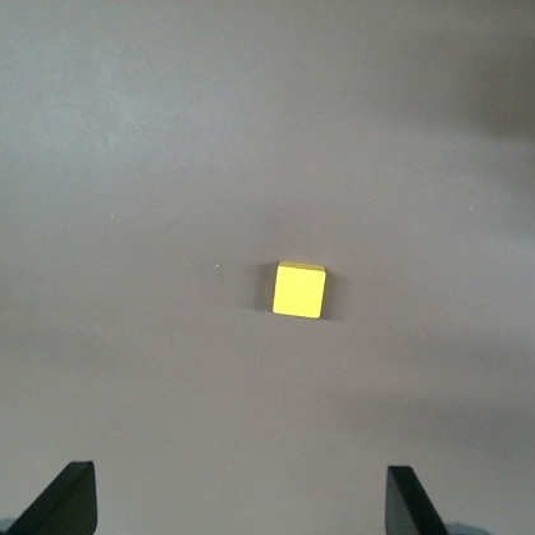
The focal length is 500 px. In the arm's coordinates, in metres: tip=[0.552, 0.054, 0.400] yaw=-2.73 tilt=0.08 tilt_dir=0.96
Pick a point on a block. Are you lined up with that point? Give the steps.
Block: at (300, 292)
Spot straight below the gripper: (289, 299)
Offset right in the image ~ 0.011 m
Offset up in the image ~ 0.007 m
Image right, in the arm's axes = (cos(yaw), sin(yaw)) = (cos(-2.73), sin(-2.73)) = (-0.916, -0.400)
Image up, in the arm's axes = (-sin(yaw), cos(yaw)) = (0.400, -0.916)
Move = offset right * image right + offset up * image up = 0.011 * (-0.916, -0.400) + 0.007 * (0.400, -0.916) = (-0.007, -0.011) m
New position = tip + move = (0.552, 0.054) + (-0.007, -0.011) = (0.545, 0.043) m
Distance to move = sqrt((-0.007)**2 + (-0.011)**2) = 0.013 m
Lined up (within 0.02 m)? 0.013 < 0.02, so yes
